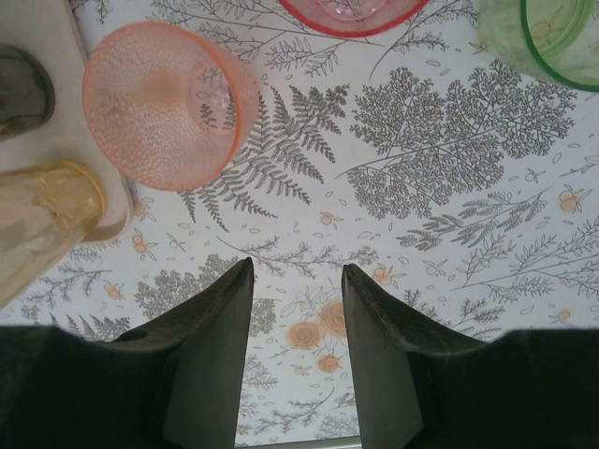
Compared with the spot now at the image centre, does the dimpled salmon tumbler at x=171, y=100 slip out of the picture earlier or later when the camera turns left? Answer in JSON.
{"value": "later"}
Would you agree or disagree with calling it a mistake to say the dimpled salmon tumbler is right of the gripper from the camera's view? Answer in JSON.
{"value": "agree"}
